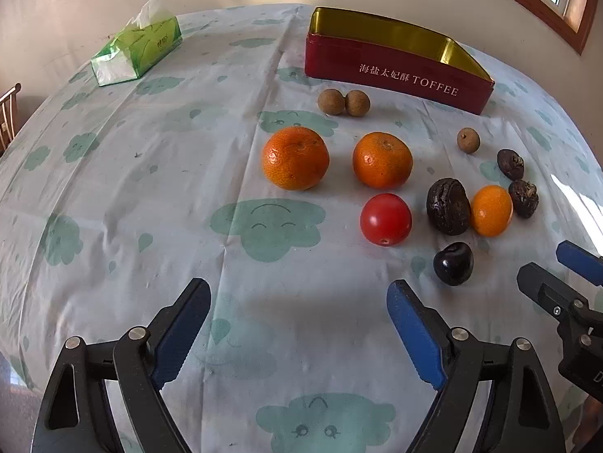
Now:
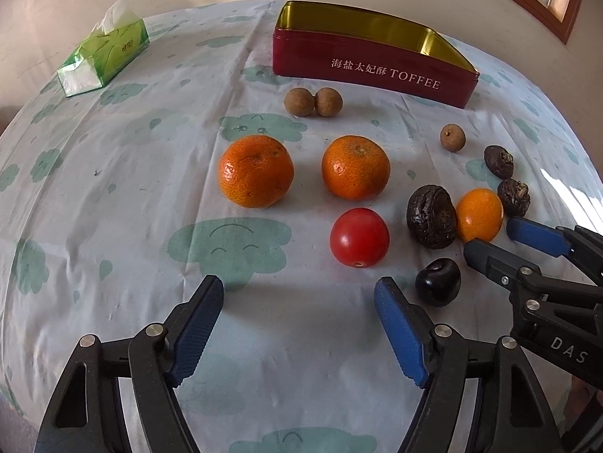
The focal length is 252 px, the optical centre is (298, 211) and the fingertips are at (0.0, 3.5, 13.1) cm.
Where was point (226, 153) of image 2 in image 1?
[271, 140]
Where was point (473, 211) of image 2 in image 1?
[487, 205]
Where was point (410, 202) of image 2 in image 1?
[430, 192]
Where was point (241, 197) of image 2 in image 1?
[284, 179]
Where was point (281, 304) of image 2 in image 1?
[314, 276]
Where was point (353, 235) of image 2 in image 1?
[381, 215]
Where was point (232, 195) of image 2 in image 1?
[275, 177]
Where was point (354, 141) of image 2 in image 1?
[383, 137]
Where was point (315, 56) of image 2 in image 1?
[344, 61]
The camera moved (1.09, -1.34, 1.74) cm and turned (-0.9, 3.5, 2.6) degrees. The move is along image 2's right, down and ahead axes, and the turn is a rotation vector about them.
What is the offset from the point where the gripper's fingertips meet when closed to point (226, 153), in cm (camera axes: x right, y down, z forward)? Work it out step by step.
Match in image 1: (271, 140)
Lens distortion: small
Corrected for the turn = (271, 140) rotated by (0.9, -3.5, -2.6) degrees = (252, 137)
Shift in x = 252 - 226 = 26 px
Pixels from centre = 252 - 298 = -46 px
Depth = (focal length · move right - pixels from centre · move ahead) / shift = (252 · 1.09 - (-46) · 1.74) / 26 = (274.68 - (-80.04)) / 26 = 354.72 / 26 = 13.6 cm
Right of the camera ≈ -4.1 cm
Down from the camera ≈ -3.3 cm
Offset = (right, down, depth) - fingertips = (-4.1, -3.3, 13.6) - (0.0, 3.5, 13.1) = (-4.1, -6.8, 0.5) cm
If I closed now, would that point be between the fingertips? no
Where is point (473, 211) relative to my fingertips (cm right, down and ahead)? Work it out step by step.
Match in image 1: (487, 205)
Lens distortion: too large to triangulate
Depth by eye ≈ 12.9 cm
Right of the camera ≈ 10.8 cm
Down from the camera ≈ 0.0 cm
Offset = (right, down, depth) - fingertips = (10.8, 0.0, 12.9) - (0.0, 3.5, 13.1) = (10.8, -3.5, -0.2) cm
If I closed now, would that point be between the fingertips? no
